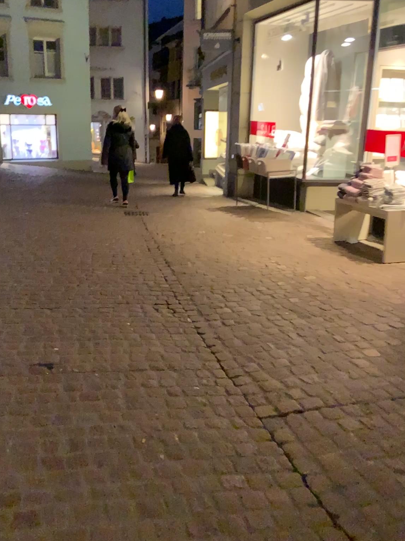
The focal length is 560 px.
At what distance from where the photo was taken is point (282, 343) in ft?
11.3

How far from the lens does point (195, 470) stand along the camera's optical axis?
218 cm

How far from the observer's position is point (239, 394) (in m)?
2.83

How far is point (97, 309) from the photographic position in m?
3.92

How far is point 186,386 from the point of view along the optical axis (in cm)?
288

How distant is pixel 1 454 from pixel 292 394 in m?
1.40

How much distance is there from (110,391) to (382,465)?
4.22ft

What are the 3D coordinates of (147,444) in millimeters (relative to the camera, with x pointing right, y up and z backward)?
(-229, -721, -2332)

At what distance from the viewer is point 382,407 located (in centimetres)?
271

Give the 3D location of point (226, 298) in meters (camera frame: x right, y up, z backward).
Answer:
(0.18, -0.22, -4.26)

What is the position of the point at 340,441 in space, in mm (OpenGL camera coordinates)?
(591, -734, -2429)

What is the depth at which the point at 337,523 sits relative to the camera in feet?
6.38

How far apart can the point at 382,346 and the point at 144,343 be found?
1431 mm

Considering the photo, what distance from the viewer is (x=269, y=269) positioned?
4955mm

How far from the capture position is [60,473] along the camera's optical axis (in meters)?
2.08
